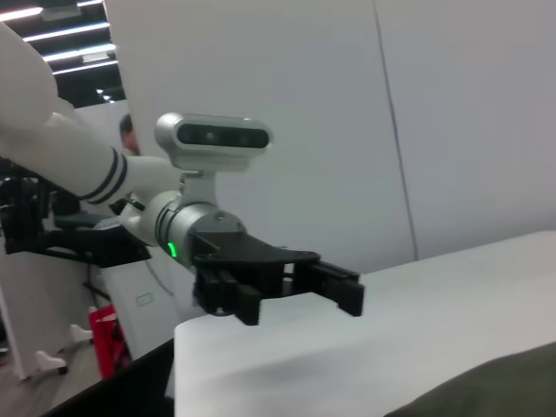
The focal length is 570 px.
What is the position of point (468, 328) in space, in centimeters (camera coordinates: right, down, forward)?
(19.4, 12.3, 58.6)

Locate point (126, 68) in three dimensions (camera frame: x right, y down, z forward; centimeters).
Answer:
(-22.9, -21.2, 87.0)

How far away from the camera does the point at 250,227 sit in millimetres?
933

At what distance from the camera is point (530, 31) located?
934mm

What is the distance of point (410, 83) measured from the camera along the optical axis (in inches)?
36.86

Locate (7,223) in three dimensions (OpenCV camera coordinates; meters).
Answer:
(-0.712, 0.039, 1.519)

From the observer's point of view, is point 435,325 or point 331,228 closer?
point 435,325

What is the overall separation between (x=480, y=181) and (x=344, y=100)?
10.54 inches

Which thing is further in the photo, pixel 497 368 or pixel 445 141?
pixel 445 141

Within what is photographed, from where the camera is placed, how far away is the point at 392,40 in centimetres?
92.5

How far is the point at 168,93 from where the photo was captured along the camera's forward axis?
2.905ft

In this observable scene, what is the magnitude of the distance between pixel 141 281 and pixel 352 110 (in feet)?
3.62

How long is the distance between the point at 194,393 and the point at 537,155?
70.3cm

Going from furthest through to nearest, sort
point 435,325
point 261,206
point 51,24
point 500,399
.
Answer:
point 51,24 → point 261,206 → point 435,325 → point 500,399

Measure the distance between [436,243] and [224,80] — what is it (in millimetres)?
444

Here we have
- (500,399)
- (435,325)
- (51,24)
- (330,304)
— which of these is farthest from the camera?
(51,24)

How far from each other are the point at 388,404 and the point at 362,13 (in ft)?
2.13

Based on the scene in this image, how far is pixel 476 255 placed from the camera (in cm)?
85.6

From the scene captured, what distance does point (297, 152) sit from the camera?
0.93 meters

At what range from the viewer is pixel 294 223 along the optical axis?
3.105 ft

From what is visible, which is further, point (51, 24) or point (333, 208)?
point (51, 24)

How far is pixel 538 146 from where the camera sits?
3.146 feet

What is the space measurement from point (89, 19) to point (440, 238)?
4.58 m
